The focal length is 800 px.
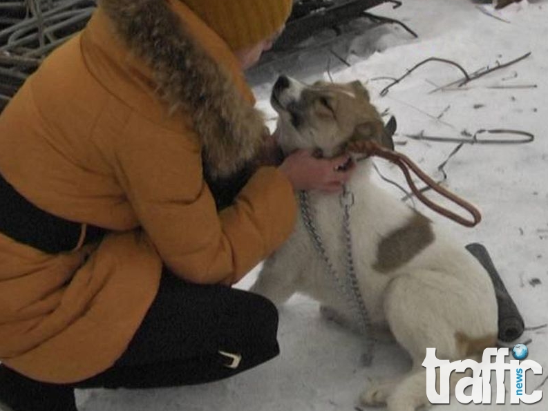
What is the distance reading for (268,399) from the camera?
7.69ft

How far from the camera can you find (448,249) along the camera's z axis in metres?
2.39

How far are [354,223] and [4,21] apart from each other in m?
2.65

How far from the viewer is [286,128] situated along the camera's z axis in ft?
7.77

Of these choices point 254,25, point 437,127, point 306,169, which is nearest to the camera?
point 254,25

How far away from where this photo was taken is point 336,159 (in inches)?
92.2

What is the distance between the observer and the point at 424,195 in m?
3.19

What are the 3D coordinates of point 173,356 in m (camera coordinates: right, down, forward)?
(-0.26, 0.40, 2.11)

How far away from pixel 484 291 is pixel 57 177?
125 centimetres

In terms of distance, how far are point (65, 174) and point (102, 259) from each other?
0.26 m

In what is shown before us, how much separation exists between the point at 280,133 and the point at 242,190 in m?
0.32

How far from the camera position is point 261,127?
2.06 meters

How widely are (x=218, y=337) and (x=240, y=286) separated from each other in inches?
28.3

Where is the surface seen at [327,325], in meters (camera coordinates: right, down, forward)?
(0.18, 0.39, 2.64)

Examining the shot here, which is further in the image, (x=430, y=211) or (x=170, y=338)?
(x=430, y=211)

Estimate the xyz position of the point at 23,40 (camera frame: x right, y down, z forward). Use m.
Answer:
(-1.21, -0.80, 3.87)

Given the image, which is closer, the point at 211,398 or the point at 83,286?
the point at 83,286

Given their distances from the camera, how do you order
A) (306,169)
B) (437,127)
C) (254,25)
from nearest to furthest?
(254,25)
(306,169)
(437,127)

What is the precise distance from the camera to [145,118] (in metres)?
1.82

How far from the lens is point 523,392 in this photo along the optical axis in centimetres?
227

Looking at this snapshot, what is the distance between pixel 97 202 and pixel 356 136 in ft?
2.63

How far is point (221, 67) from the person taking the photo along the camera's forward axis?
1837mm

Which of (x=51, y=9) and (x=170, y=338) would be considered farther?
(x=51, y=9)
